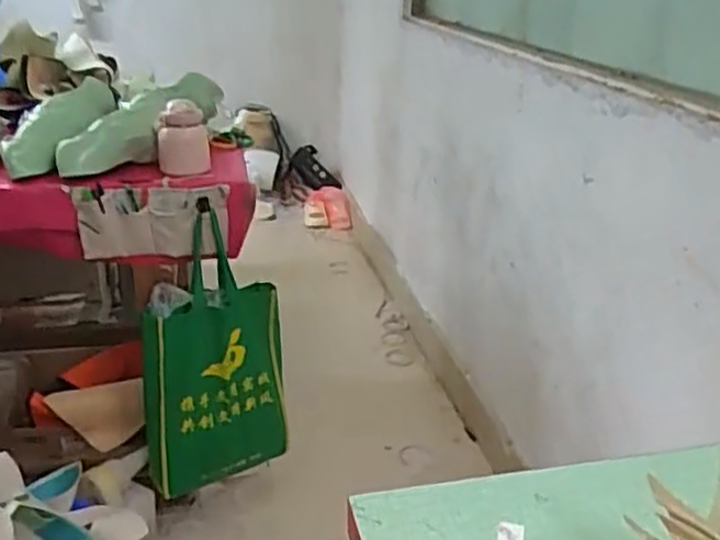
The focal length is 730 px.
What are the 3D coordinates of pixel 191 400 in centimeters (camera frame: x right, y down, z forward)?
(-33.3, 25.7, 143.9)

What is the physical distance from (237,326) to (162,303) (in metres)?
0.154

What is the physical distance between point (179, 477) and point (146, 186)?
23.63 inches

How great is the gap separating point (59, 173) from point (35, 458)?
0.657 meters

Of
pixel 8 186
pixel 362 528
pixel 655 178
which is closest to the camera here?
pixel 362 528

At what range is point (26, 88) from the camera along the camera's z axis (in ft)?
5.638

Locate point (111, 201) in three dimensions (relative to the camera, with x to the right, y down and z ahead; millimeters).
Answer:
(-460, -127, 1346)

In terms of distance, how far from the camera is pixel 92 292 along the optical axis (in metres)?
2.300

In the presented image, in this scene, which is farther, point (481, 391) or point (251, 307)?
point (481, 391)

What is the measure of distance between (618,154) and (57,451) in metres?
1.309

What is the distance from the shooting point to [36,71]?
5.783 ft

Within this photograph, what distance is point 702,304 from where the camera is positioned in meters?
1.062

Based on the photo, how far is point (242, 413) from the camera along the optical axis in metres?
1.510

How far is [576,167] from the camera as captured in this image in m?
1.383

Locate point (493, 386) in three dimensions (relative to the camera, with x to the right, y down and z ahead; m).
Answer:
(0.340, 0.298, 1.856)

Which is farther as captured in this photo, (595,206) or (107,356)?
(107,356)

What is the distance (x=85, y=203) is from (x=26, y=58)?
618 mm

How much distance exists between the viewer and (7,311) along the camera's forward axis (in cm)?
241.7

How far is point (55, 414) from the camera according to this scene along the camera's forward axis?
1571 mm

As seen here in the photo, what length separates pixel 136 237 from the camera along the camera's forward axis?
1.393 meters

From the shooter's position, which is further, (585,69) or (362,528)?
(585,69)

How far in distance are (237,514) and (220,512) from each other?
39 mm

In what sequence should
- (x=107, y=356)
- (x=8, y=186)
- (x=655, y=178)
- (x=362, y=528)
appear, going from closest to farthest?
(x=362, y=528) → (x=655, y=178) → (x=8, y=186) → (x=107, y=356)
